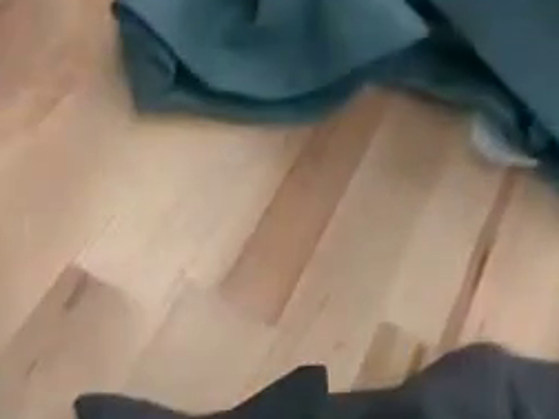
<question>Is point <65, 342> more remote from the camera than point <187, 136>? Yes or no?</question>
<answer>no</answer>
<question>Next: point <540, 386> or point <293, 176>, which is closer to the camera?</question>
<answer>point <540, 386></answer>
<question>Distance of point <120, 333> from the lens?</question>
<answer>30.4 cm</answer>
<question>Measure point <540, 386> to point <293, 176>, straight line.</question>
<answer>15.8 cm</answer>
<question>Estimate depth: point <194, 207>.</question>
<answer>34.1 cm</answer>
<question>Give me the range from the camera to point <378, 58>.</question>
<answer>33.5 cm</answer>
